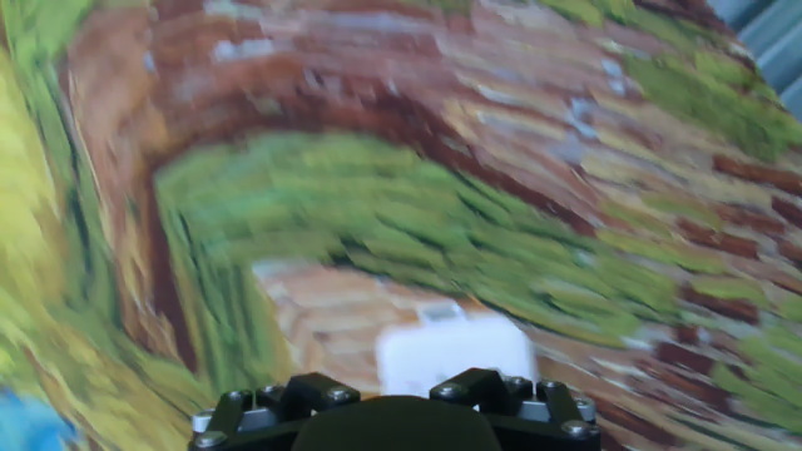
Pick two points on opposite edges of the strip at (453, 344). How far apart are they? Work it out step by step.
Actual size ≈ 7.1 cm
Opposite edges: (374, 356), (525, 335)
Size in the image = √((525 − 374)² + (356 − 335)²) = 152 px
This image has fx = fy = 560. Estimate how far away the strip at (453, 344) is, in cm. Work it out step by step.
Distance from the camera = focal length × actual size / size in the image = 560 × 7.1 / 152 = 26.2 cm
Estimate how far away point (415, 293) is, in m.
0.293
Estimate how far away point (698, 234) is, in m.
0.302
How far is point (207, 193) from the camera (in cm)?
28.7
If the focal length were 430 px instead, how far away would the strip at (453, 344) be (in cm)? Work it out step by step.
Distance from the camera = focal length × actual size / size in the image = 430 × 7.1 / 152 = 20.1 cm
